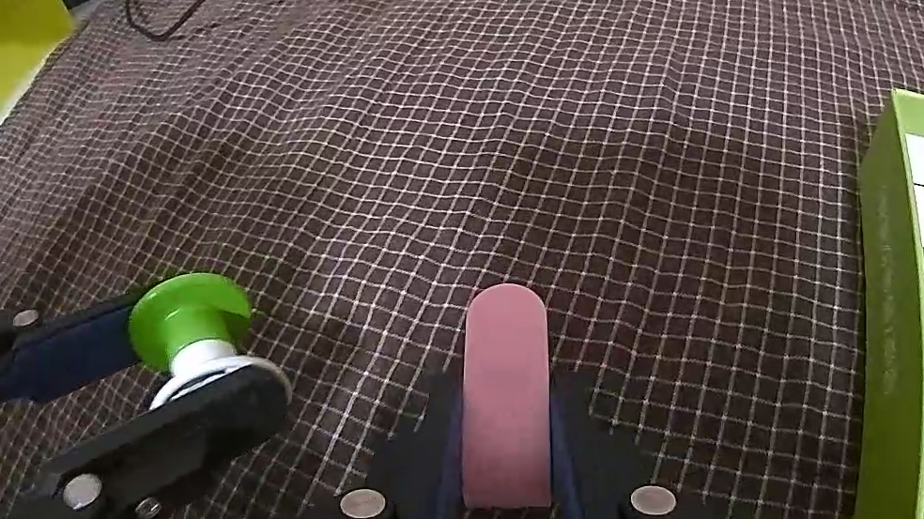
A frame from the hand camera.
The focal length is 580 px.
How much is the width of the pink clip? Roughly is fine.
18 mm
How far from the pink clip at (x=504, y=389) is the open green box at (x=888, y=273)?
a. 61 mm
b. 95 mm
b
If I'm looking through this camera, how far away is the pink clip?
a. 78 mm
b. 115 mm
b
